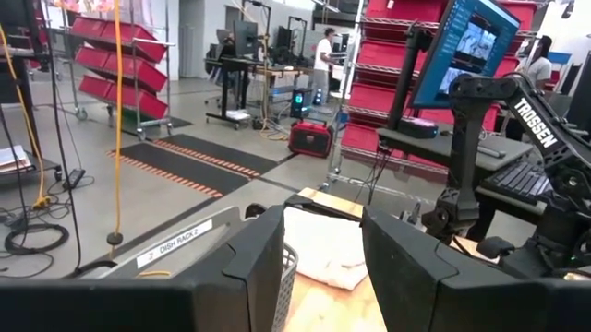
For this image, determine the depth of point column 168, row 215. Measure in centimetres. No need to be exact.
That's 208 centimetres.
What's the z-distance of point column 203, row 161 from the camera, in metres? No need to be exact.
It's 2.97 metres away.
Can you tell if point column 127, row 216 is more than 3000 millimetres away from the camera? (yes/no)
no
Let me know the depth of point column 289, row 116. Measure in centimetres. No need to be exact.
Depth: 482 centimetres.
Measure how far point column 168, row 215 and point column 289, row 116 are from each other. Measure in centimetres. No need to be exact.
Looks like 308 centimetres.
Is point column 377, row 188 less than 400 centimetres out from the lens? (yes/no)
yes
